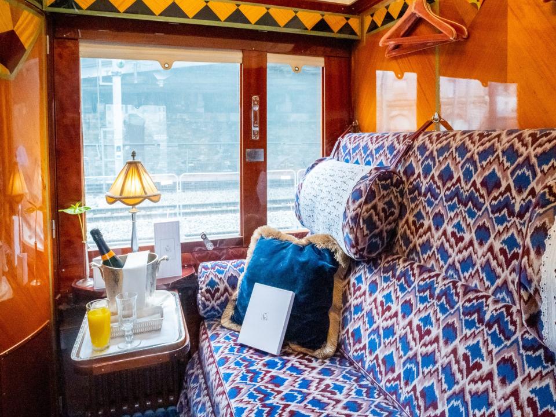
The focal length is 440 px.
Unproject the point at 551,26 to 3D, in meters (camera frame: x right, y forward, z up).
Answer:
(0.91, 1.46, 0.61)

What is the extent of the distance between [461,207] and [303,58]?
60.2 inches

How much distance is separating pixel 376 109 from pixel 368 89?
149mm

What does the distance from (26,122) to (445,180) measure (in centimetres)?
177

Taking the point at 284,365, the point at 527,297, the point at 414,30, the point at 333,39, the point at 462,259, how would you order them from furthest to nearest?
1. the point at 333,39
2. the point at 414,30
3. the point at 284,365
4. the point at 462,259
5. the point at 527,297

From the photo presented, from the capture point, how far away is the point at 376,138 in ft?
6.70

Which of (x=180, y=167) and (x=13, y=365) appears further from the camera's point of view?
(x=180, y=167)

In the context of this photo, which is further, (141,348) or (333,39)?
(333,39)

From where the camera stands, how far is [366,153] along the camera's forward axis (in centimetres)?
207

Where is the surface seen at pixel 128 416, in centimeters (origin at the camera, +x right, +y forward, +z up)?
(-77, 224, -107)

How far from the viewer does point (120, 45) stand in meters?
2.25

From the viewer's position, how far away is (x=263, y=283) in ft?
6.40

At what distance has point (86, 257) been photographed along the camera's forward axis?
2248 millimetres

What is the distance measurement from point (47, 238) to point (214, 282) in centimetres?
83

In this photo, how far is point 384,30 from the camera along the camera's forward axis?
236 cm

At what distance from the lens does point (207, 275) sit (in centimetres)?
218

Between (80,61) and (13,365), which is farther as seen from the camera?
(80,61)

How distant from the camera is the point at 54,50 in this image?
2.14 meters

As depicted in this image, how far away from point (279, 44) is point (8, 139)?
150 cm

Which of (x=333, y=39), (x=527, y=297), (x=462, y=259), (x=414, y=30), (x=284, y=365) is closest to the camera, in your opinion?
(x=527, y=297)

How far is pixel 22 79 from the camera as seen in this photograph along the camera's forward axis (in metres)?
1.88

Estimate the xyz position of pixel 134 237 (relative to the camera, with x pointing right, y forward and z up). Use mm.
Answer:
(-715, 2174, -143)

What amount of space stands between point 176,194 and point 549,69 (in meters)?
1.88
